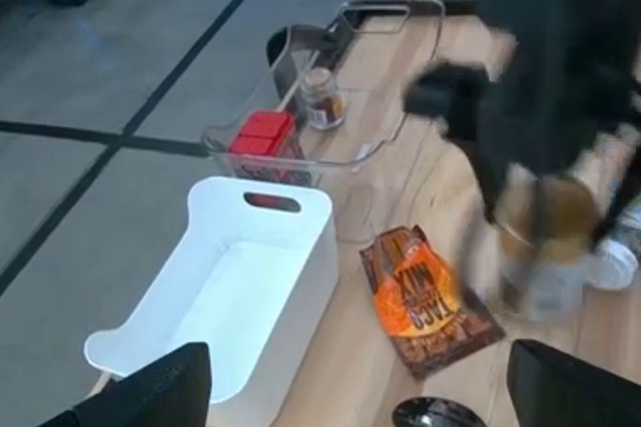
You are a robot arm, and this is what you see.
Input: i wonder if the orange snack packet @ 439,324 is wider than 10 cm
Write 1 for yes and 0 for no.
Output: 0
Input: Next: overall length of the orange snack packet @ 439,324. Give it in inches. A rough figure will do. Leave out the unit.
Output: 5
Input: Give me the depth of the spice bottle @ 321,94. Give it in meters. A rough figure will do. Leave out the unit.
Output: 0.59
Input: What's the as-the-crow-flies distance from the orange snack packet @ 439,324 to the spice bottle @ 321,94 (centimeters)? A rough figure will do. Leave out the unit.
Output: 30
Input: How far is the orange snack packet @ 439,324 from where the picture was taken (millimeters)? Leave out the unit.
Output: 437
